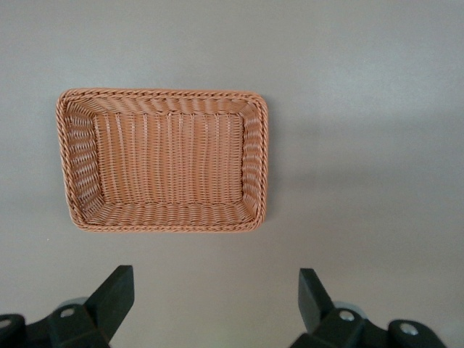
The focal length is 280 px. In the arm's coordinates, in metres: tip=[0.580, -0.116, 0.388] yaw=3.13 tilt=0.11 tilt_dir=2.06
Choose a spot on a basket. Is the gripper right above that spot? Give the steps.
Basket: at (156, 159)
Spot straight below the gripper: (218, 172)
Offset right in the image ≈ -0.115 m
Offset up in the image ≈ 0.027 m
Image right, in the arm's axes = (cos(yaw), sin(yaw)) = (cos(3.13), sin(3.13)) = (-1.000, 0.012)
Image up, in the arm's axes = (-sin(yaw), cos(yaw)) = (-0.012, -1.000)
Move = offset right × image right + offset up × image up = -0.115 × (-1.000, 0.012) + 0.027 × (-0.012, -1.000) = (0.115, -0.028) m
Target = tip + move = (0.580, -0.116) + (0.115, -0.028) = (0.695, -0.144) m
Distance to move = √(0.115² + (-0.028)²) = 0.118 m
Lined up (within 0.02 m)? 0.118 ≥ 0.02, so no
